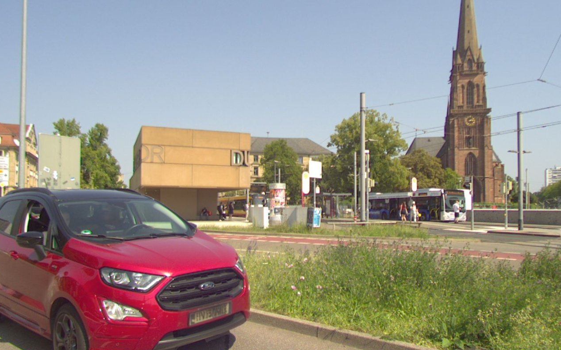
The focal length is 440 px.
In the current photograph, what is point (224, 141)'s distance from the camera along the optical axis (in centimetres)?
3768

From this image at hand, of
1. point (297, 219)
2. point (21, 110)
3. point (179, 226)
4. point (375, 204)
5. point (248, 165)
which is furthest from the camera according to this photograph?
point (375, 204)

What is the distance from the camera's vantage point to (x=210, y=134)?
37314mm

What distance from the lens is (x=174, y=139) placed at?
119ft

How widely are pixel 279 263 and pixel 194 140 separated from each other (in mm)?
29625

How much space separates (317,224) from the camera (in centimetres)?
2068

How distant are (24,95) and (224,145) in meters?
23.9

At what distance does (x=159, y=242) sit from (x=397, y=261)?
3.87 meters

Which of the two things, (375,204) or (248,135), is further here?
(375,204)

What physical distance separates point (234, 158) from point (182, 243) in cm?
3421

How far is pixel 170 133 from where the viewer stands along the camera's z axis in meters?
36.1

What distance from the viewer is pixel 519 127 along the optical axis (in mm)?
27319

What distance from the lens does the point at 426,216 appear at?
127 ft

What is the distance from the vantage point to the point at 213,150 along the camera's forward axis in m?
37.3

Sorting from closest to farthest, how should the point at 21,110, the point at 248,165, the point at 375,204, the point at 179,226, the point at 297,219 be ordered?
the point at 179,226, the point at 21,110, the point at 297,219, the point at 248,165, the point at 375,204

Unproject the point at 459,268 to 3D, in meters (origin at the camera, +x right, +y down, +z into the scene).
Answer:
(2.60, 1.33, 6.39)

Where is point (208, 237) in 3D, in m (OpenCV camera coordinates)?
(-0.75, 0.64, 4.56)

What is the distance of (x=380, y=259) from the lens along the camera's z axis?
6.27 m

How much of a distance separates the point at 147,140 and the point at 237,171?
775 centimetres

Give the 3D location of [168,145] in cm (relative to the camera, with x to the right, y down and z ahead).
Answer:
(-913, -232, 3598)

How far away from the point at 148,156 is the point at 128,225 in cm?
3114

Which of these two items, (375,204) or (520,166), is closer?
(520,166)
